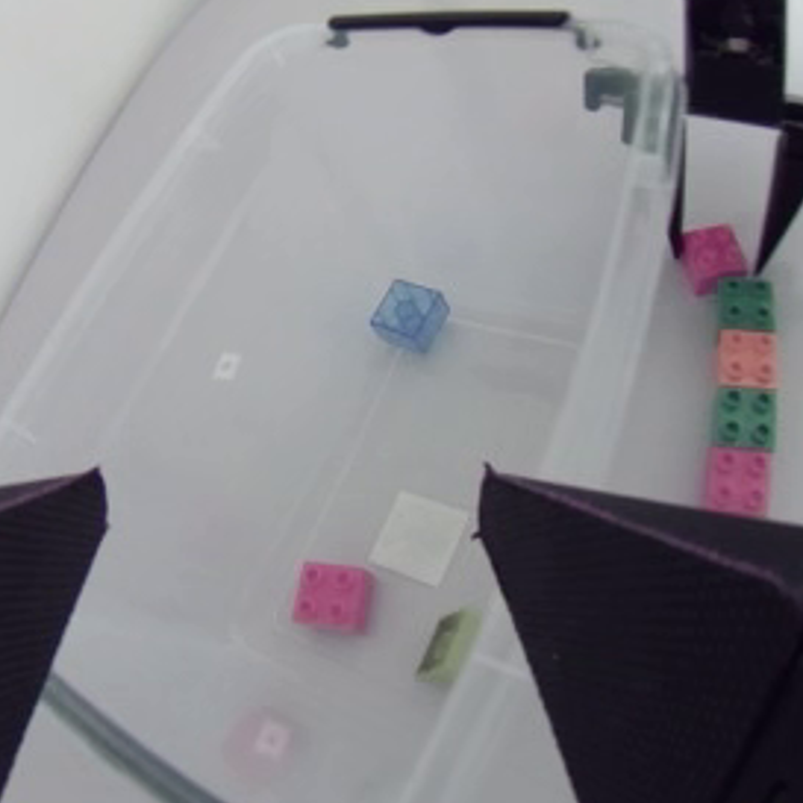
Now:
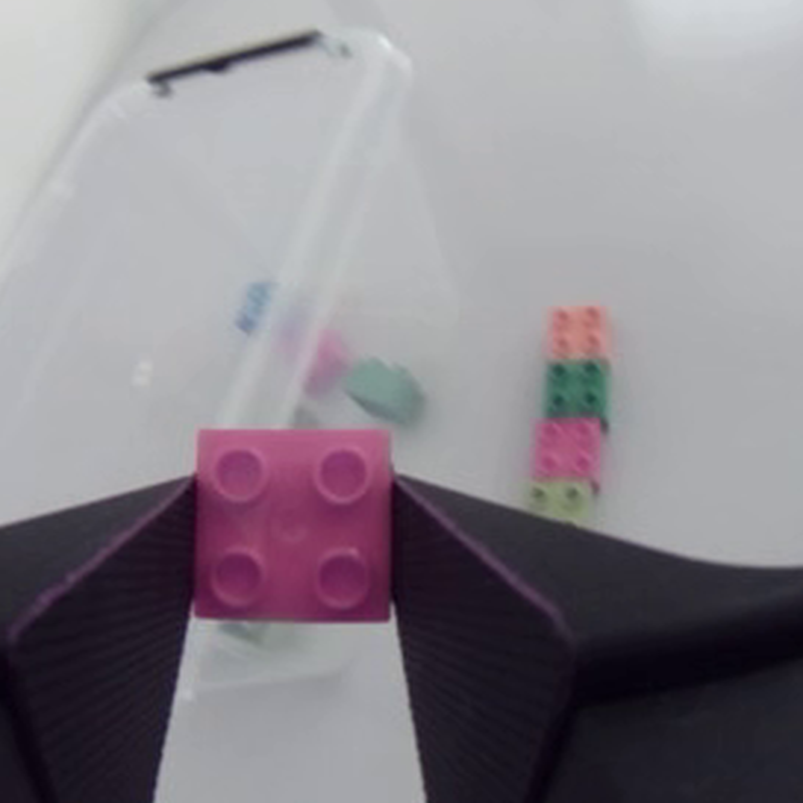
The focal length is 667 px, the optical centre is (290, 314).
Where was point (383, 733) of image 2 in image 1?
[524, 779]
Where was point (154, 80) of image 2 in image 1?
[335, 28]
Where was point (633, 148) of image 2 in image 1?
hidden
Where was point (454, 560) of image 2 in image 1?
on the gripper
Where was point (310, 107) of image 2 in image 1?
[522, 85]
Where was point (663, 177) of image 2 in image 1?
out of view
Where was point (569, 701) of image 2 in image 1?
on the gripper
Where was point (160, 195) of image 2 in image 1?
[309, 159]
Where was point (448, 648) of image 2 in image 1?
on the gripper
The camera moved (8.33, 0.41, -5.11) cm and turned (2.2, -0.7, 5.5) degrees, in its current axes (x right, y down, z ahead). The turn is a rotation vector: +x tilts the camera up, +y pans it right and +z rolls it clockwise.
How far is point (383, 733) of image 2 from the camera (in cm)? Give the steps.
In image 1: (524, 779)
Lens distortion: too large to triangulate
Depth ≈ 27.6 cm
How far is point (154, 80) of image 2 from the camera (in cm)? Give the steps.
In image 1: (335, 28)
Lens distortion: too large to triangulate
Depth ≈ 33.8 cm
